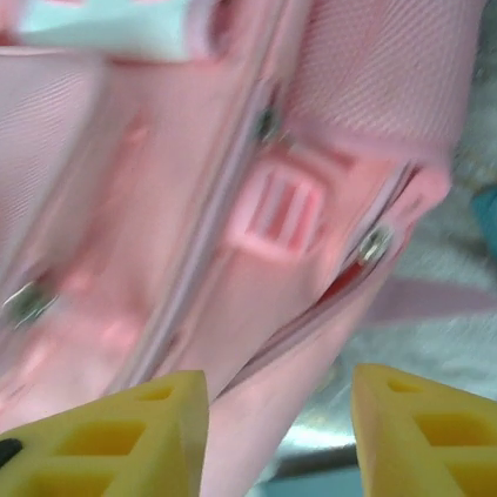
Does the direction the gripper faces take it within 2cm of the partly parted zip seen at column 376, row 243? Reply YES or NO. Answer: NO
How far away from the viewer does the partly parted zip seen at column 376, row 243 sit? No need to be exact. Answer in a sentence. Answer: Measured from the camera, the partly parted zip seen at column 376, row 243 is 17cm away.
